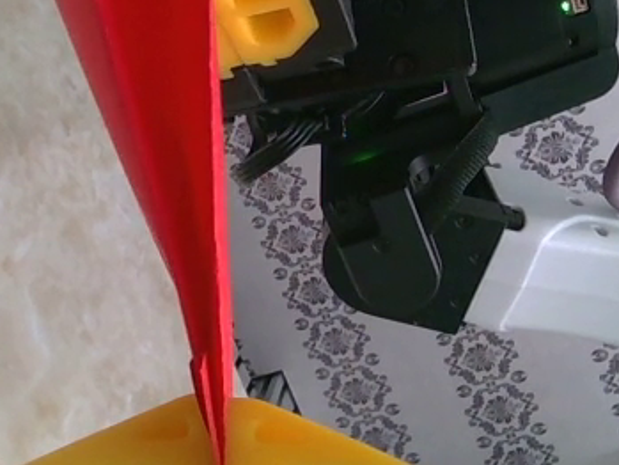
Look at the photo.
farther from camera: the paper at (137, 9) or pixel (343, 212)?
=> Pixel (343, 212).
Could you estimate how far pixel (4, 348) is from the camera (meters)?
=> Around 0.359 meters.
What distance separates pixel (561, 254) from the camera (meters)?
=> Around 0.283 meters.
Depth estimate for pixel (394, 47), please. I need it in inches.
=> Around 6.7 inches.
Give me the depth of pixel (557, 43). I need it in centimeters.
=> Around 24.8 centimeters.
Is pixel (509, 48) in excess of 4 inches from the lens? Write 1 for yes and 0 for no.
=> 1
